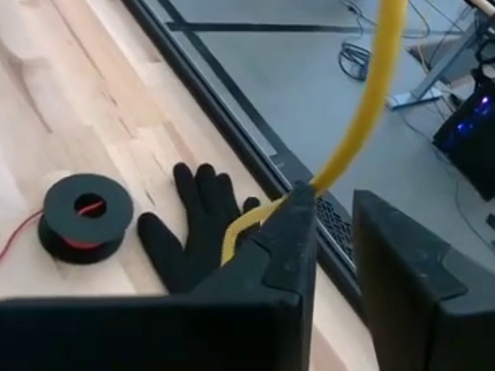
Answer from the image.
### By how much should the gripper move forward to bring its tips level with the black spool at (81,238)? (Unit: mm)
Something like 184 mm.

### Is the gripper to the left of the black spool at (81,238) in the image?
No

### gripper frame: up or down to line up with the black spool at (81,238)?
The gripper should go down.

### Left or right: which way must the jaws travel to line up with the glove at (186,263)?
The glove at (186,263)? left.

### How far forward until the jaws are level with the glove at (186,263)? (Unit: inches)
The glove at (186,263): 8.6 in.

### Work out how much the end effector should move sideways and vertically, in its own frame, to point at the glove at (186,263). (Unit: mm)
Shift 105 mm to the left and 185 mm down.

